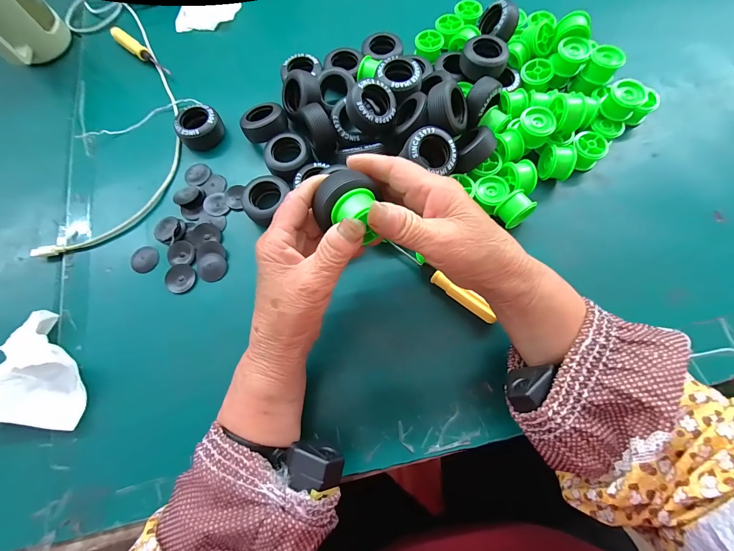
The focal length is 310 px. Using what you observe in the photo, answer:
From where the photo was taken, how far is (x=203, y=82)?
40.7 cm

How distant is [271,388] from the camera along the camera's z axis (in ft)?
0.68

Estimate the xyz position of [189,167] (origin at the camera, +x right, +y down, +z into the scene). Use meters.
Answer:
(-0.195, -0.119, 0.344)

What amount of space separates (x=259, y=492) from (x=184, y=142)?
352 mm

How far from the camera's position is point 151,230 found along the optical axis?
32.3 centimetres

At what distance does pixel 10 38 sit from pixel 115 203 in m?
0.25

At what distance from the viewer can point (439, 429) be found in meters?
0.26

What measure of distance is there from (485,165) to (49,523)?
18.80 inches

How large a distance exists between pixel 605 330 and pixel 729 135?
33.6 cm

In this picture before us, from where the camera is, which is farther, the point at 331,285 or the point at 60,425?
the point at 60,425

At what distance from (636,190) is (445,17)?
0.29 metres

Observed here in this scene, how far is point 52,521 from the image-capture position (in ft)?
0.79

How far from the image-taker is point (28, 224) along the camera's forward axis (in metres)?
0.33

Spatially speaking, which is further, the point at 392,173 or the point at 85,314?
the point at 85,314

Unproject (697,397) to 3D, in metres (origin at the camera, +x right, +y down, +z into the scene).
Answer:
(0.205, 0.076, 0.193)

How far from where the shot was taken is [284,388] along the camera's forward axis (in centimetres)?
21.1

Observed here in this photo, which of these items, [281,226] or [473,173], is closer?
[281,226]

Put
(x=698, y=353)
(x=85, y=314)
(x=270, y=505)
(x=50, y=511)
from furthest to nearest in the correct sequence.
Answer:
(x=85, y=314) > (x=698, y=353) > (x=50, y=511) > (x=270, y=505)

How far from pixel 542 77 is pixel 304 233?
324mm

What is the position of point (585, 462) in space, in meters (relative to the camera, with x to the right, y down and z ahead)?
(0.135, 0.116, 0.193)

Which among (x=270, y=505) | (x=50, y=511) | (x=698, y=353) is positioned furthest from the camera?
(x=698, y=353)

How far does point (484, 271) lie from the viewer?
0.20m

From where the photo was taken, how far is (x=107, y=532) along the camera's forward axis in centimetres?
24.1
